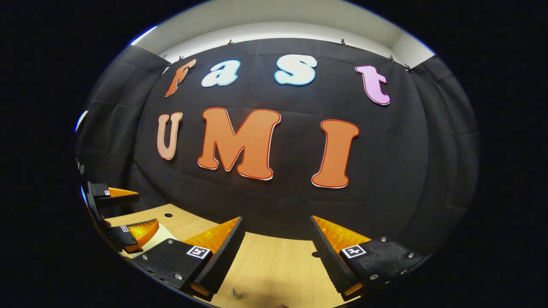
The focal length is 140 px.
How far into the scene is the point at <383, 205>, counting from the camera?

0.453 metres

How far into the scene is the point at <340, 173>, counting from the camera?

0.475 metres

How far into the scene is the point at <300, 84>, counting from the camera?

0.472 metres

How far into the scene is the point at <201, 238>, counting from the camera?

0.086 metres

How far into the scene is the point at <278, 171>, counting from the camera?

0.508 metres

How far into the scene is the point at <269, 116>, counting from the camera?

0.494 metres

